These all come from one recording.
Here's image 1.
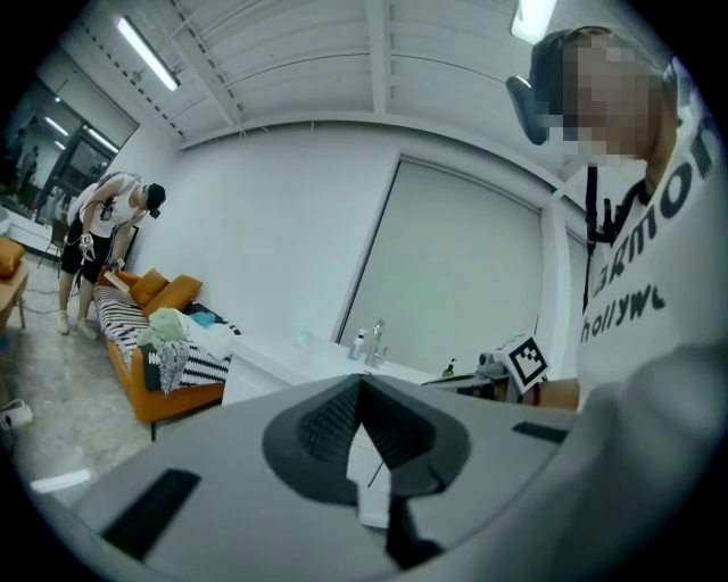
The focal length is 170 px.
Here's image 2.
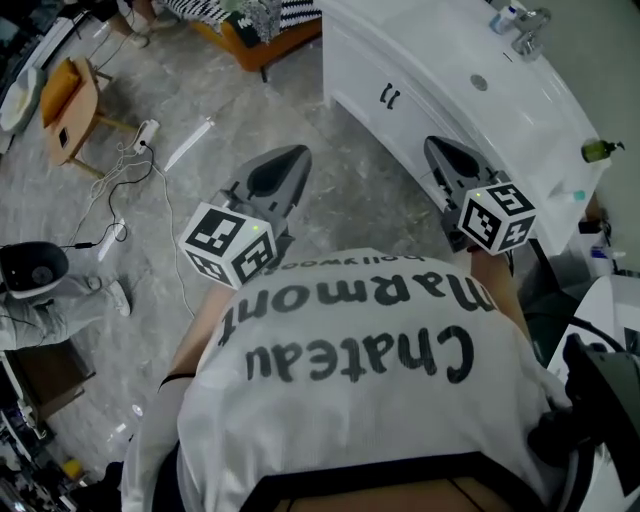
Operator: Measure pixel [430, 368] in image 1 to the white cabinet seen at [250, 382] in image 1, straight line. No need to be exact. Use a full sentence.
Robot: The Euclidean distance from pixel [430, 368] in image 1 to the white cabinet seen at [250, 382] in image 1 measures 106 centimeters.
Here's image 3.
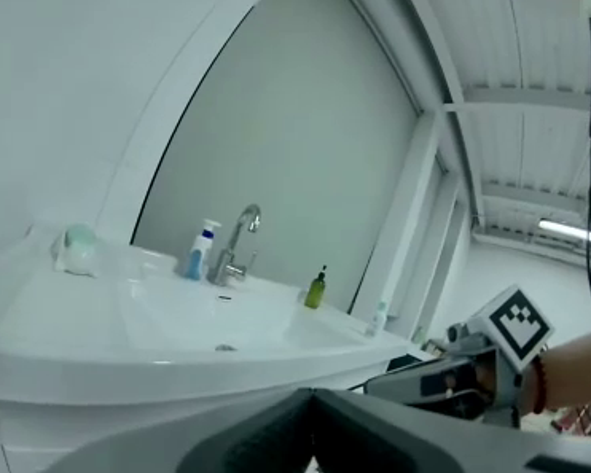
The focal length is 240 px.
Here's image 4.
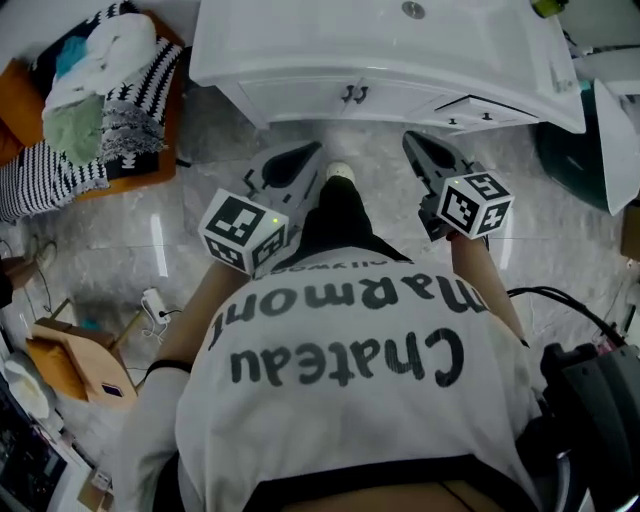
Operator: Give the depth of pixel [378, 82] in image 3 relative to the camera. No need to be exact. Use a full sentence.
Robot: The z-distance from the camera to pixel [378, 82] in image 3 is 146 centimeters.
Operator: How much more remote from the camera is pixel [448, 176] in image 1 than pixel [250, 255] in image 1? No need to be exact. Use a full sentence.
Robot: Taking pixel [250, 255] in image 1 as the reference, pixel [448, 176] in image 1 is farther away by 20 centimeters.
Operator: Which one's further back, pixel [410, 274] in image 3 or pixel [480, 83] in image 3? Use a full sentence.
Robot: Of the two, pixel [410, 274] in image 3 and pixel [480, 83] in image 3, the farther is pixel [410, 274] in image 3.
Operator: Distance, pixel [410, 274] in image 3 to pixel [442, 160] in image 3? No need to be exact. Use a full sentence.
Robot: Pixel [410, 274] in image 3 and pixel [442, 160] in image 3 are 138 centimeters apart.
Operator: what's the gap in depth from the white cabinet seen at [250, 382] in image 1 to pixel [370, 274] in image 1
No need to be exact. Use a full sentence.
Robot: Behind the white cabinet seen at [250, 382] in image 1, at a greater camera distance, sits pixel [370, 274] in image 1, by 71 centimeters.
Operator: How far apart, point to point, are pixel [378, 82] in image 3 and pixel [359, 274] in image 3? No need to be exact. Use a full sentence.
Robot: The actual distance between pixel [378, 82] in image 3 and pixel [359, 274] in image 3 is close to 136 centimeters.
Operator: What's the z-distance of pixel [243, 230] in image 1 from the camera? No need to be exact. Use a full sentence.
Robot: The scene depth at pixel [243, 230] in image 1 is 117 centimeters.
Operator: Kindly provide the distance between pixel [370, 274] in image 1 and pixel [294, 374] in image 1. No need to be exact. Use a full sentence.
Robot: Measured point to point, pixel [370, 274] in image 1 and pixel [294, 374] in image 1 are 87 centimeters apart.
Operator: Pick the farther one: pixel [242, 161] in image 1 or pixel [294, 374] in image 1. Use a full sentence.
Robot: Between pixel [242, 161] in image 1 and pixel [294, 374] in image 1, the greater distance from the camera belongs to pixel [242, 161] in image 1.
